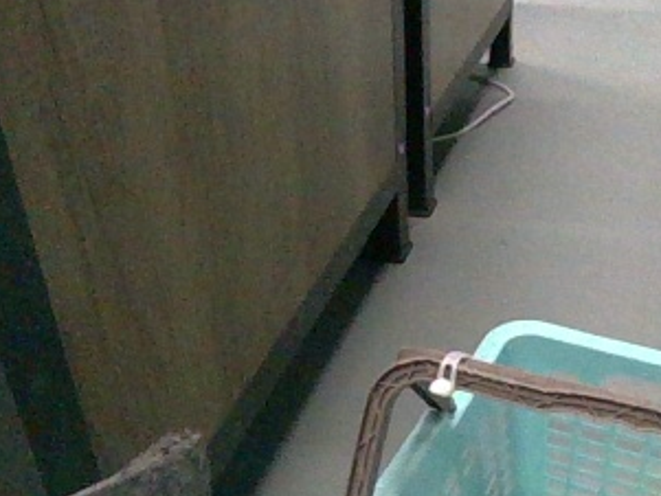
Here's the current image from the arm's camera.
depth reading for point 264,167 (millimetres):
714
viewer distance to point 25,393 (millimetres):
454
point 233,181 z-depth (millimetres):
663
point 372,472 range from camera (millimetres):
451
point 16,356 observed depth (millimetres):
447
